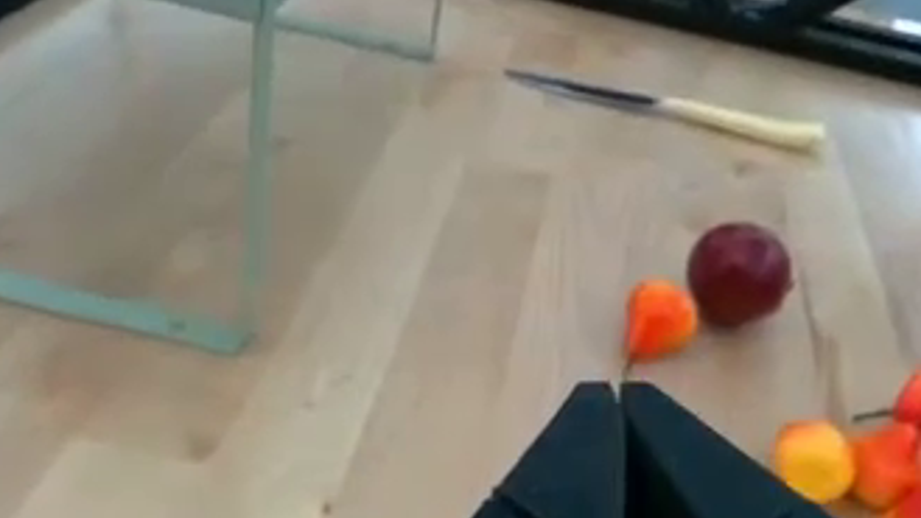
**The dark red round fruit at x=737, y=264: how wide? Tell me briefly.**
0.047 m wide.

